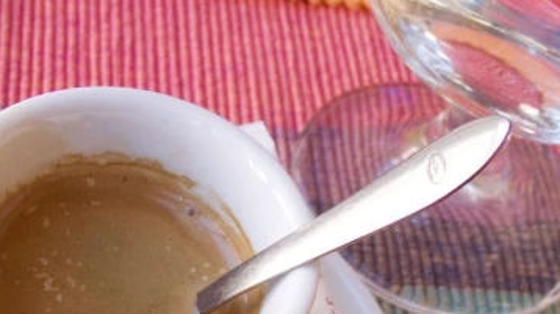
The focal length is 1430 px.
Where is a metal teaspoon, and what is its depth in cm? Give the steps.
Pixel: (369, 206)
Endpoints: (197, 306), (507, 128)
Apparent size = √((507 − 197)² + (306 − 128)²) = 357 px
Actual size ≈ 5.7 cm
Distance from the camera = focal length × actual size / apparent size = 1430 × 5.7 / 357 = 22.8 cm
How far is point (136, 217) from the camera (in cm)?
27.8
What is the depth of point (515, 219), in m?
0.355
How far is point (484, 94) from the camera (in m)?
0.302
